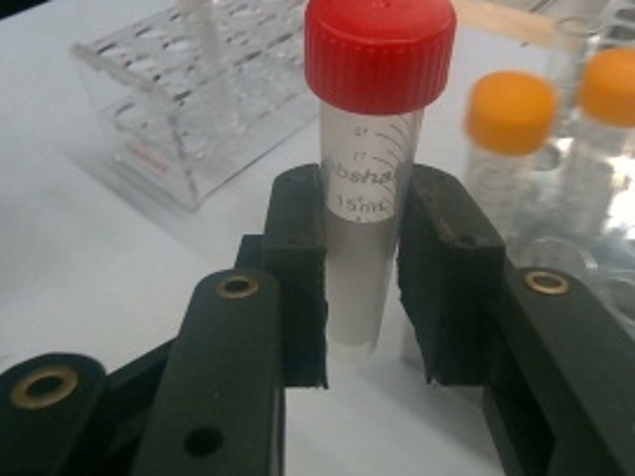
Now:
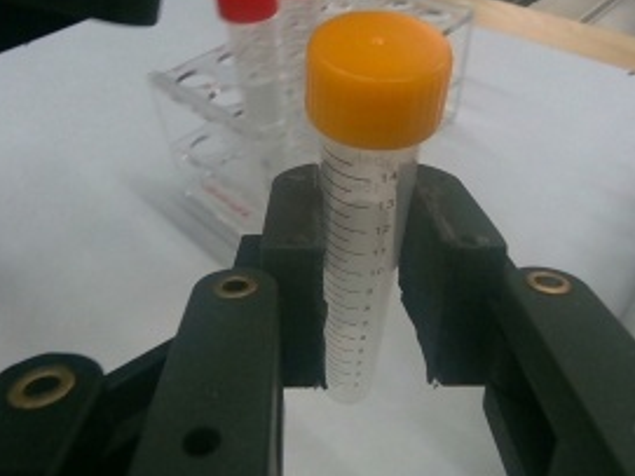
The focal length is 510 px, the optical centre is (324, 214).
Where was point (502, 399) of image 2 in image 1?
on the gripper
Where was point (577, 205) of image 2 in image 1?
[463, 155]
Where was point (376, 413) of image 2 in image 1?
hidden
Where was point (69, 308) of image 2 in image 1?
[7, 258]
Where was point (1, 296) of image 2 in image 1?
out of view
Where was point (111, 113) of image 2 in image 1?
[49, 92]
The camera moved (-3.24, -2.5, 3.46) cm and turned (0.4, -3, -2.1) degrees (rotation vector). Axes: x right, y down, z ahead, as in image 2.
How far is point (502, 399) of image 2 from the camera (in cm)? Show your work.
Match in image 1: it moves with the camera, so can't triangulate
Depth ≈ 7.8 cm
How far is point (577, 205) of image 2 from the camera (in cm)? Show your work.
Match in image 1: (463, 155)
Lens distortion: small
With the camera's turn undone = (463, 155) rotated by (-0.4, 3, 2.1) degrees = (494, 163)
Shift in x = 494 - 577 = -83 px
Pixels from centre = 494 - 324 = 170 px
Depth = (focal length · move right - pixels from centre · move ahead) / shift = (510 · (-3.24) - 170 · 3.46) / (-83) = (-1652.4 - 588.2) / (-83) = -2240.6 / (-83) = 27.0 cm
